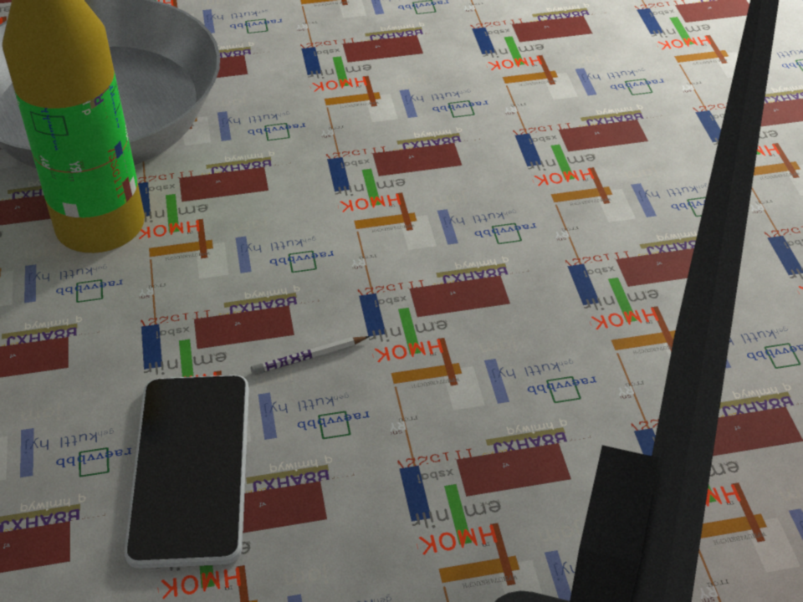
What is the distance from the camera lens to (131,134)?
1.137 meters

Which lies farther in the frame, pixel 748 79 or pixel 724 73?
pixel 724 73

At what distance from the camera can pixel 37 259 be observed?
3.381 feet

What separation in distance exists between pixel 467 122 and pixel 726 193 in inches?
28.82

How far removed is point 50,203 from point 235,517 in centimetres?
32.8

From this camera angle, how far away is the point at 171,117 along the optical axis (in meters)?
1.154

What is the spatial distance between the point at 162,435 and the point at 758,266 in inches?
19.51

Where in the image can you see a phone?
(189, 473)

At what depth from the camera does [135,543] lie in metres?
0.831

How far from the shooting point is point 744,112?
458mm

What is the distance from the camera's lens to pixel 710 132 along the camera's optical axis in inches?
44.87

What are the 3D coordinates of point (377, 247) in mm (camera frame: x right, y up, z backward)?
(-20, 44, -1038)

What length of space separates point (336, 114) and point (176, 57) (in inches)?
6.99

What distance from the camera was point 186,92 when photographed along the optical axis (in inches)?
46.45

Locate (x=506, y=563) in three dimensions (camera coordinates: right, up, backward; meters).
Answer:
(0.070, -0.174, -0.829)

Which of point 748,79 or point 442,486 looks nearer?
point 748,79

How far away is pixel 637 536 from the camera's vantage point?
51.5 cm

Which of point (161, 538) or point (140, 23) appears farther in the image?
point (140, 23)
